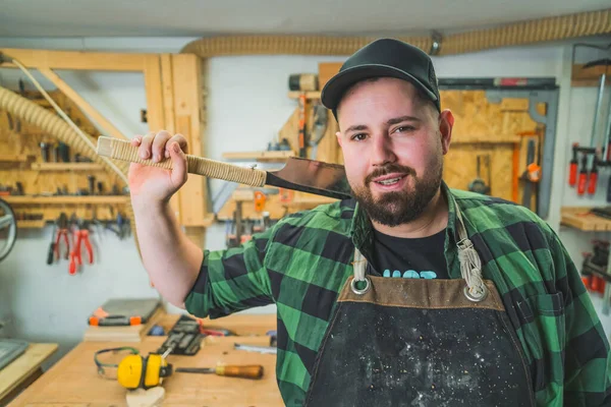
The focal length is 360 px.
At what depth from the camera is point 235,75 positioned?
7.53 ft

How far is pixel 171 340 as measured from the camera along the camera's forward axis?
6.31ft

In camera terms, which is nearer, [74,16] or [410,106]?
[410,106]

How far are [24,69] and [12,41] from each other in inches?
18.6

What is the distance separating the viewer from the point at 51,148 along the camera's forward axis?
2.29m

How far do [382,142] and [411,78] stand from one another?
0.16m

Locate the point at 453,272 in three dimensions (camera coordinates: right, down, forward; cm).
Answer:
(38, 18, 92)

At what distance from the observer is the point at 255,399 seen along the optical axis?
1515mm

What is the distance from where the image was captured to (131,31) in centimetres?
213

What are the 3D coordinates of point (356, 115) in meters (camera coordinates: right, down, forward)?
(0.13, -0.22, 0.91)

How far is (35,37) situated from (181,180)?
7.17ft

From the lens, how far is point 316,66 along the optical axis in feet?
7.45

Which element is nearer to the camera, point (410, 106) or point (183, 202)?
point (410, 106)

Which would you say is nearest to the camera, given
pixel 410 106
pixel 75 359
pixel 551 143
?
pixel 410 106

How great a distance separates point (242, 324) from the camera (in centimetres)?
227

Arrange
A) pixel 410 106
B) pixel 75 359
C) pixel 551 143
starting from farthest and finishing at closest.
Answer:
pixel 551 143, pixel 75 359, pixel 410 106

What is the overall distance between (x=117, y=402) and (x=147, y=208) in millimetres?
1057

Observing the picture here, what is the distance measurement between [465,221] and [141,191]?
2.89 ft

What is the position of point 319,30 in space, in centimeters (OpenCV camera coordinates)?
(8, -102, 211)

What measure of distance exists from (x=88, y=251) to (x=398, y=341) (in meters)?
2.31

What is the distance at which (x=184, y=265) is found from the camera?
1.04 m

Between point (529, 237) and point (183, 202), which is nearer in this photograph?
point (529, 237)

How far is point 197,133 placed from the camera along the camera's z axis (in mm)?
2174
